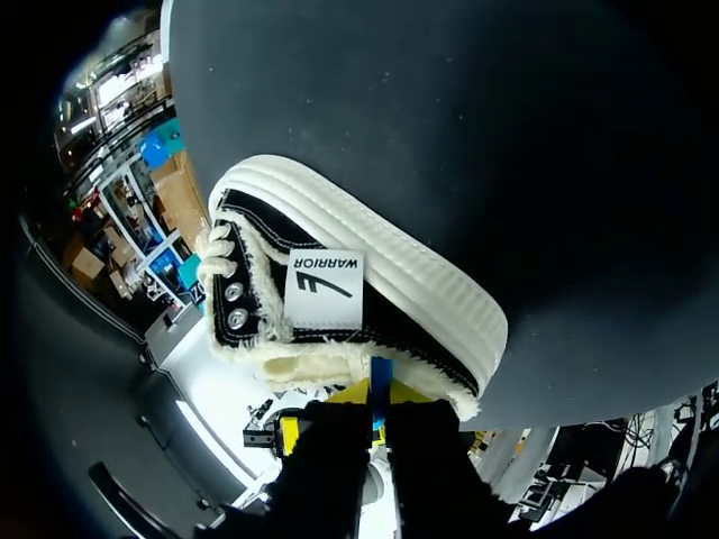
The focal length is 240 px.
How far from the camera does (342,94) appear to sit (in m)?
0.08

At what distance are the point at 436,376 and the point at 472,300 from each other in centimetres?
3.8

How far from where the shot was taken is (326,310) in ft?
0.33

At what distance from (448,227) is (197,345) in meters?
3.18

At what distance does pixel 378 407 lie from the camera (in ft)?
0.30

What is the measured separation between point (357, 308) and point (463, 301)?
4.7 centimetres

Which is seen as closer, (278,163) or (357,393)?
(357,393)

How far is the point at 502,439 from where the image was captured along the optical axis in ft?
3.86

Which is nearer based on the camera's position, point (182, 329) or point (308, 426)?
point (308, 426)

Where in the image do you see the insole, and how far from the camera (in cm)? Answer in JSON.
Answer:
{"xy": [381, 389], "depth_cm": 9.4}

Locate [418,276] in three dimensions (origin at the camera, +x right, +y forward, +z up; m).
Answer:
(0.020, 0.106, 0.004)

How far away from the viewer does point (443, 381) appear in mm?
94

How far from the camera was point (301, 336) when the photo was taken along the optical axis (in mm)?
96

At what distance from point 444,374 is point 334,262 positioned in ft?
0.23

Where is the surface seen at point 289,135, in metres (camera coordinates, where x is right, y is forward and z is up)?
(-0.053, 0.120, 0.095)

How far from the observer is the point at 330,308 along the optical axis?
0.10 meters

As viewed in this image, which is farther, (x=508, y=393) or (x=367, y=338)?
(x=508, y=393)

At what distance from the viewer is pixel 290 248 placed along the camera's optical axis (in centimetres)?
11.3
